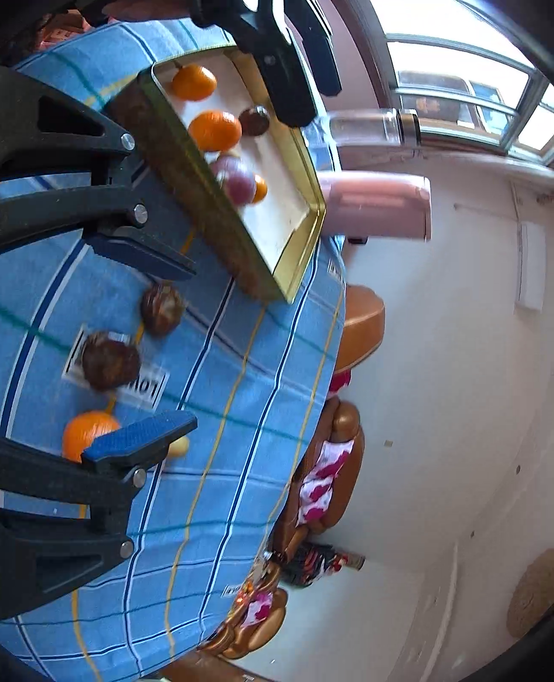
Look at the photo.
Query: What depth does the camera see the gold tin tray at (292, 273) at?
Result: 0.327 metres
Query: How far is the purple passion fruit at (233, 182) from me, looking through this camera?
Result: 0.177 metres
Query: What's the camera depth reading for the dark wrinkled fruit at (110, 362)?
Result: 0.144 metres
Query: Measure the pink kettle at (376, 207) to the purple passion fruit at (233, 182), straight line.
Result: 0.296 metres
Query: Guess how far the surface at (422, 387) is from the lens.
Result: 2.213 metres
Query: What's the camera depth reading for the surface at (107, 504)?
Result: 0.055 metres
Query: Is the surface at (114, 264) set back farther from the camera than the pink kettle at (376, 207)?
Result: no
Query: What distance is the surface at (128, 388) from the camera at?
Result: 0.186 metres
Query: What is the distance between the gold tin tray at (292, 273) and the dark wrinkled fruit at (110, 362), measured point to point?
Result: 0.250 metres
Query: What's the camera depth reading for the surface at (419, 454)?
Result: 2.328 metres
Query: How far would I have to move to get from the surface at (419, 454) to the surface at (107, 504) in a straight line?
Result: 3.130 metres
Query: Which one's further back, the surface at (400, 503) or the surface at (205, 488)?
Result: the surface at (400, 503)
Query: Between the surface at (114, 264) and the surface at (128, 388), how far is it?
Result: 0.095 metres
